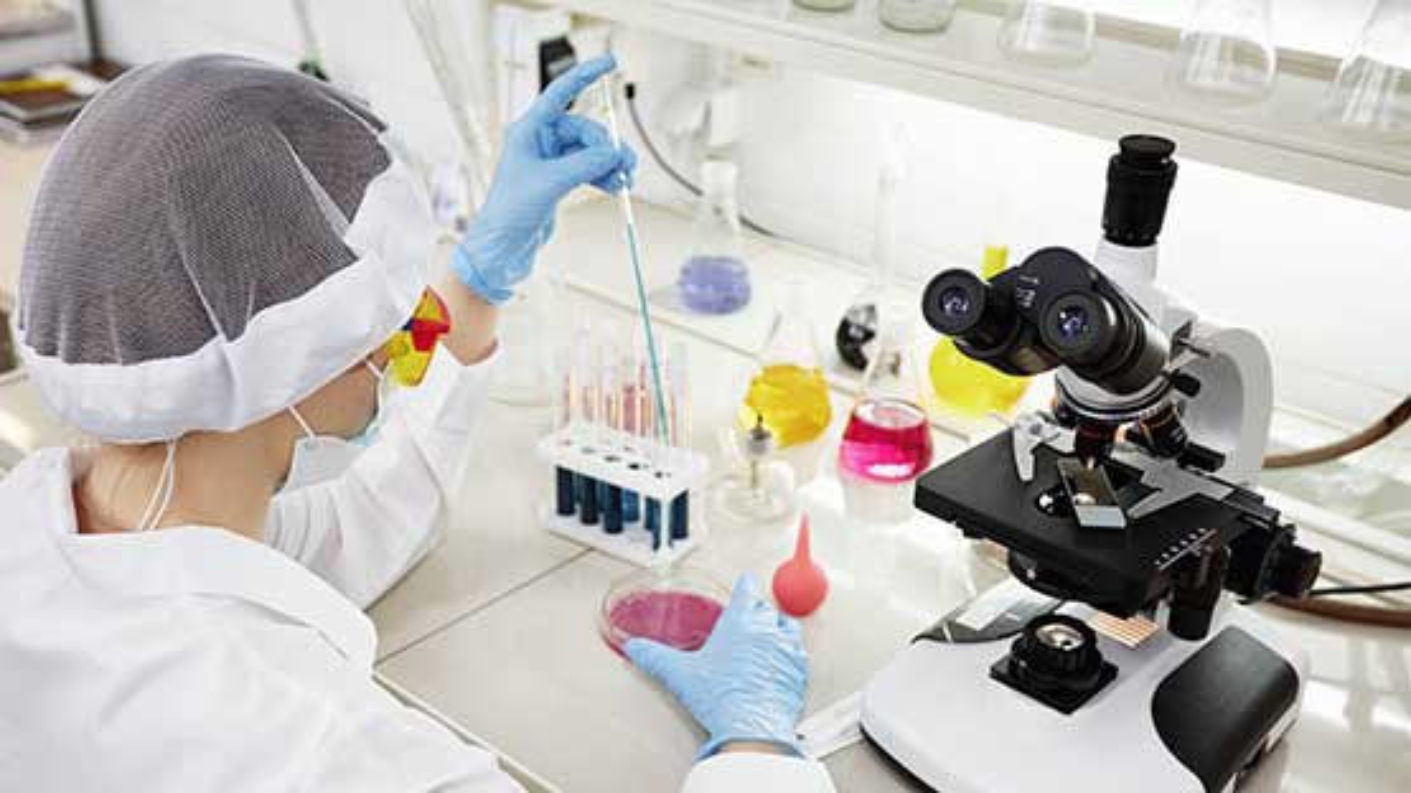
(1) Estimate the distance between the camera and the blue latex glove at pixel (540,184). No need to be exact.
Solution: 1.4 m
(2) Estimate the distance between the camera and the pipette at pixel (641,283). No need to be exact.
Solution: 1.3 m
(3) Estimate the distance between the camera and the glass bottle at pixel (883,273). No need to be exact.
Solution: 1.6 m
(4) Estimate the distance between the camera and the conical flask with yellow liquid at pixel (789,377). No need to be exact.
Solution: 1.5 m
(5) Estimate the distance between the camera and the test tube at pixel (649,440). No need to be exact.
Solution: 1.3 m
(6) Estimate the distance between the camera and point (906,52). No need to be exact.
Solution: 1.3 m
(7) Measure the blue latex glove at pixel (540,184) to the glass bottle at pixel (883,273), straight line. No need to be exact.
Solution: 0.3 m
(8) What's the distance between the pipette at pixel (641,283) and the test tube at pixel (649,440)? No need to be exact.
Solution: 0.1 m
